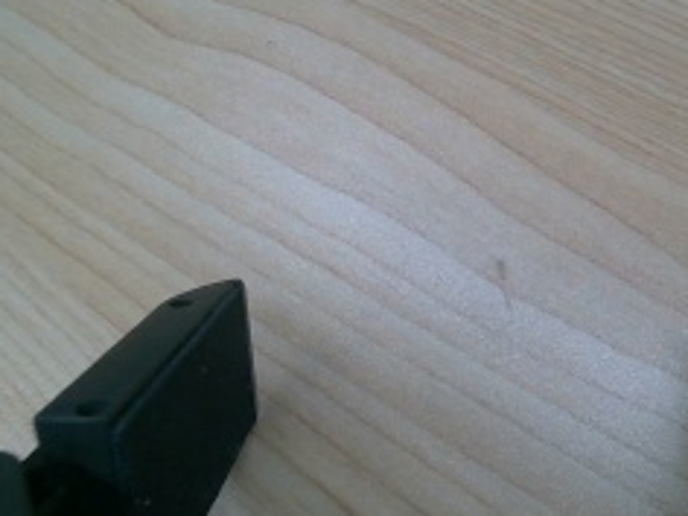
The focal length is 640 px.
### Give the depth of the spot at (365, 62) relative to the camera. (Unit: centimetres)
14 cm

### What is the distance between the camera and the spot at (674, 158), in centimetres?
12 cm

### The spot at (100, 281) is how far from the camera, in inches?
5 in

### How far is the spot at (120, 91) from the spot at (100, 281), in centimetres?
5 cm

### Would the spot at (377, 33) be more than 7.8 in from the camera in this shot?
No

